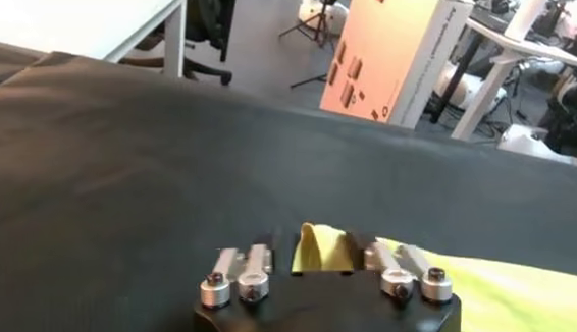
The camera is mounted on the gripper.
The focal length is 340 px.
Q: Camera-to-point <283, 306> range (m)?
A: 0.149 metres.
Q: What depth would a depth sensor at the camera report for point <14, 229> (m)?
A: 0.194 metres.
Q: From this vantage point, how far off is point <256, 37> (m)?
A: 2.890 metres.
